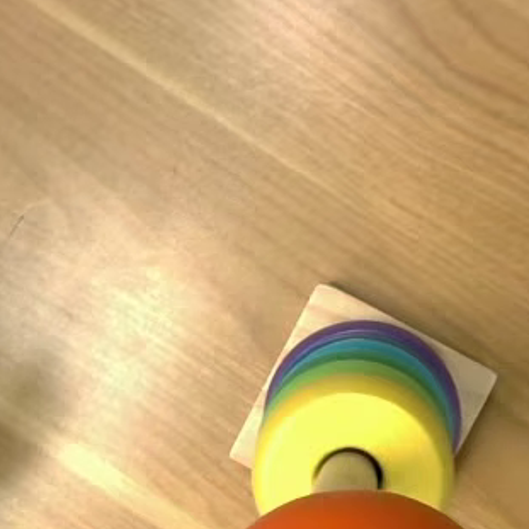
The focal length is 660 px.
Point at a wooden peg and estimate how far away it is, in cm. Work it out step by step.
Position in the image: (347, 468)
Opposite edges: (317, 472), (377, 468)
Apparent size = √((377 - 317)² + (472 - 468)²) = 60 px
Physical size ≈ 1.4 cm
Depth = focal length · physical size / apparent size = 660 · 1.4 / 60 = 15.4 cm
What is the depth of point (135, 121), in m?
0.288
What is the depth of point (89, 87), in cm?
28.7
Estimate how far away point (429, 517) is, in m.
0.099
